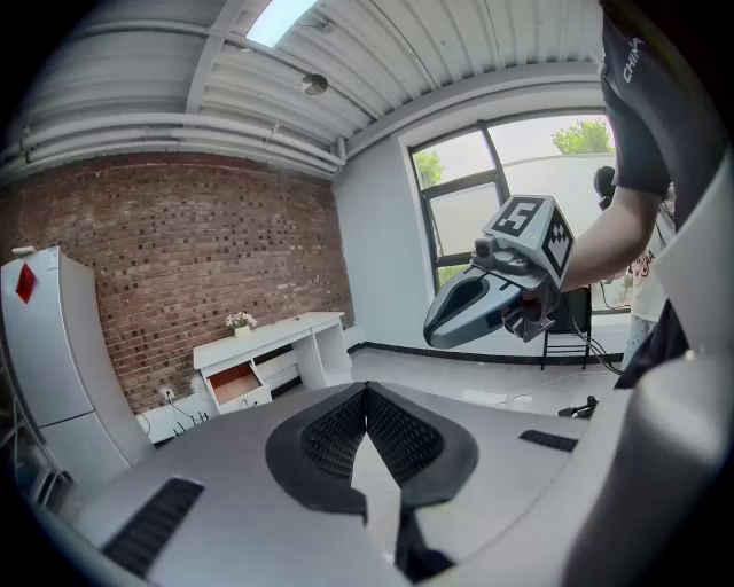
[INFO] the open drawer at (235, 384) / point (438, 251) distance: 2.35 metres
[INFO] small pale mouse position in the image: small pale mouse not found
